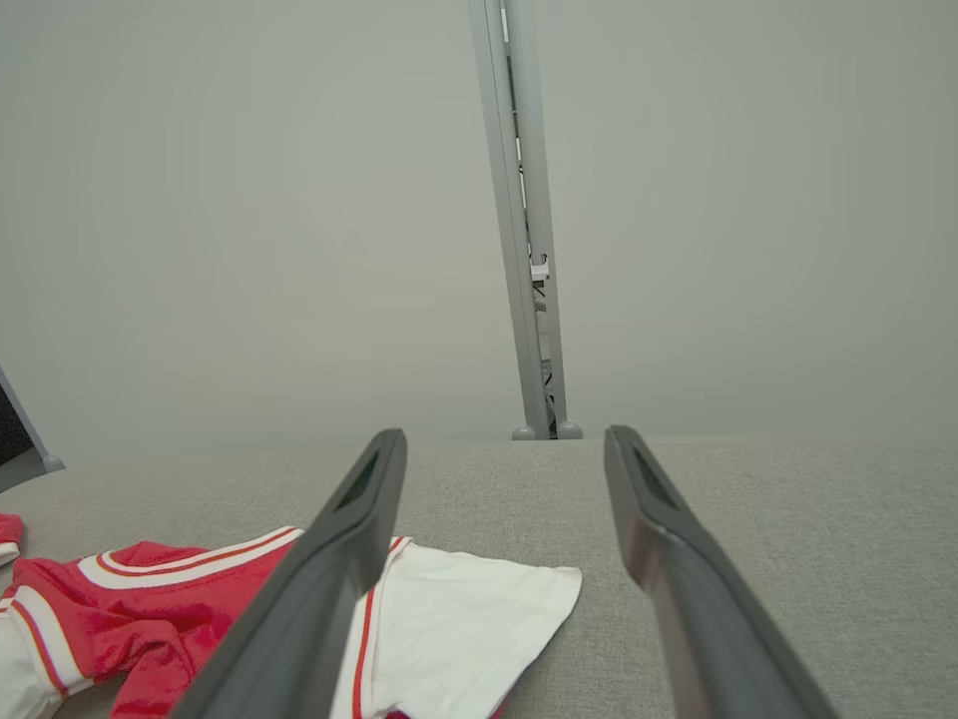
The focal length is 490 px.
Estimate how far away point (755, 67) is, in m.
0.556
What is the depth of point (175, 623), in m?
0.266
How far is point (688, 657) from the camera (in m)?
0.065
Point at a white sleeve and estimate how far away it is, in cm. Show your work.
Pixel: (474, 610)
Endpoints: (378, 627), (540, 652)
Apparent size = √((540 − 378)² + (652 − 627)²) = 164 px
True size ≈ 8.1 cm
Depth = focal length × true size ÷ apparent size = 490 × 8.1 ÷ 164 = 24.2 cm
